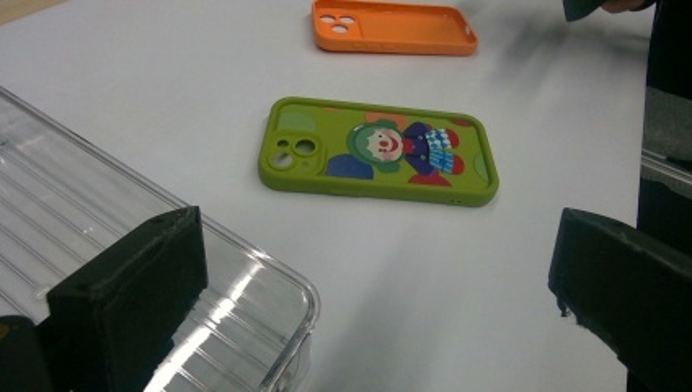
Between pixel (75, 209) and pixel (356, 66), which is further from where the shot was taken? pixel (356, 66)
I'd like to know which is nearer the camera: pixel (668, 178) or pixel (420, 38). pixel (420, 38)
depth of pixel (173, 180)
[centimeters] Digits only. 21.5
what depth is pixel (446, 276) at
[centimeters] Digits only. 19.2
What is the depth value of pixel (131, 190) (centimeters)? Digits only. 20.9
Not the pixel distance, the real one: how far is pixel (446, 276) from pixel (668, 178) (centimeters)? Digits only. 142.2
